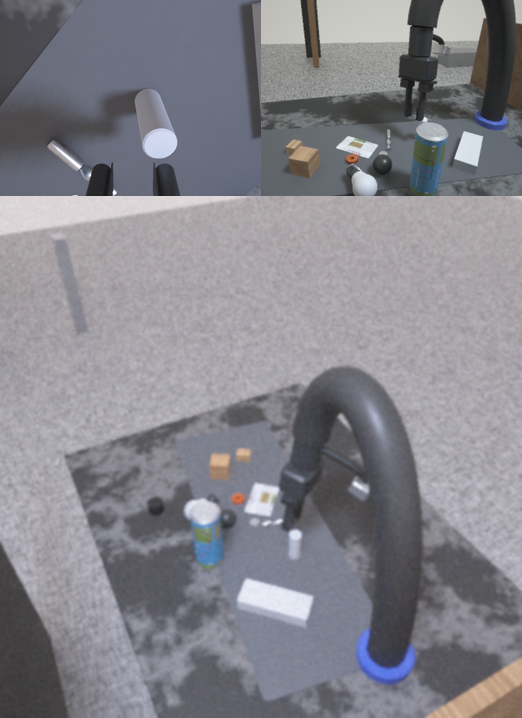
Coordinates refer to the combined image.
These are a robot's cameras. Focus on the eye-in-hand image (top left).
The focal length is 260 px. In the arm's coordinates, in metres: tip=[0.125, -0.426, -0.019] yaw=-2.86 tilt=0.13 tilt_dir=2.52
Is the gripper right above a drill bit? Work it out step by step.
Drill bit: at (70, 159)
Where the gripper would land: (127, 120)
Offset right in the image ~ -0.048 m
Offset up in the image ~ -0.028 m
Image right, in the arm's axes = (cos(yaw), sin(yaw)) = (cos(-2.86), sin(-2.86)) = (-0.961, -0.278)
Image up, in the arm's axes = (-sin(yaw), cos(yaw)) = (0.278, -0.961)
Move = offset right * image right + offset up * image up = -0.048 * (-0.961, -0.278) + (-0.028) * (0.278, -0.961) = (0.038, 0.040) m
New position = tip + move = (0.125, -0.426) + (0.038, 0.040) = (0.163, -0.386) m
Distance to move = sqrt(0.038**2 + 0.040**2) = 0.055 m
Lined up (within 0.02 m)? 0.055 >= 0.02, so no
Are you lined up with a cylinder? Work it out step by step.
Cylinder: at (154, 125)
Where the gripper would land: (127, 120)
Offset right in the image ~ 0.014 m
Offset up in the image ~ 0.029 m
Image right, in the arm's axes = (cos(yaw), sin(yaw)) = (cos(-2.86), sin(-2.86)) = (-0.961, -0.278)
Image up, in the arm's axes = (-sin(yaw), cos(yaw)) = (0.278, -0.961)
Move = offset right * image right + offset up * image up = 0.014 * (-0.961, -0.278) + 0.029 * (0.278, -0.961) = (-0.005, -0.032) m
New position = tip + move = (0.125, -0.426) + (-0.005, -0.032) = (0.120, -0.458) m
Distance to move = sqrt((-0.005)**2 + (-0.032)**2) = 0.032 m
Lined up (within 0.02 m)? 0.032 >= 0.02, so no
